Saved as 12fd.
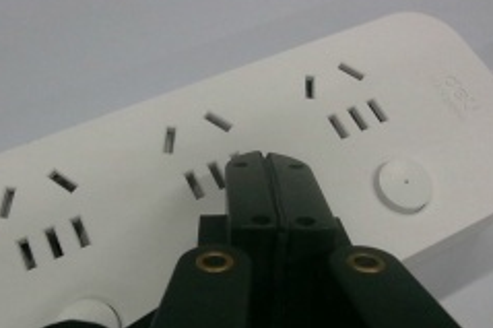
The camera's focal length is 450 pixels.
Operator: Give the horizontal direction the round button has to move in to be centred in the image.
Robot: Left
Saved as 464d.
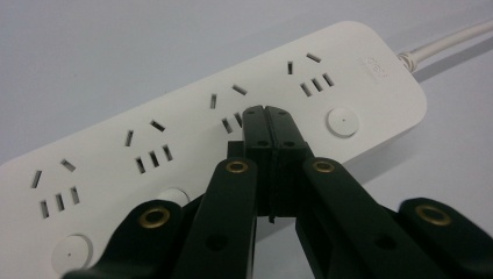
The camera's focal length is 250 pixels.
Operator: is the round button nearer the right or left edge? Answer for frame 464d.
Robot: Right
